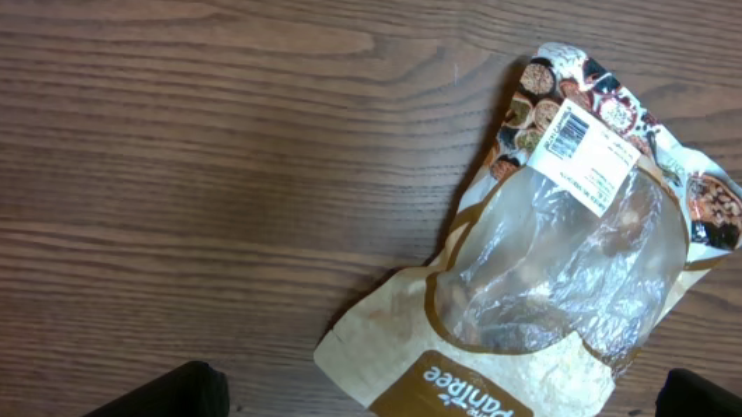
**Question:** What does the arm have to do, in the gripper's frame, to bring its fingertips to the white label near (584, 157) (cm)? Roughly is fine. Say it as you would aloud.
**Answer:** right by seven centimetres, up by one centimetre, forward by fourteen centimetres

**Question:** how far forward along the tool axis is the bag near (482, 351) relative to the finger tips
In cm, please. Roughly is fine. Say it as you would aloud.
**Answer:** ten centimetres

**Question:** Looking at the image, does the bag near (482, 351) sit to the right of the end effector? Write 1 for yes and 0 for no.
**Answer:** 1

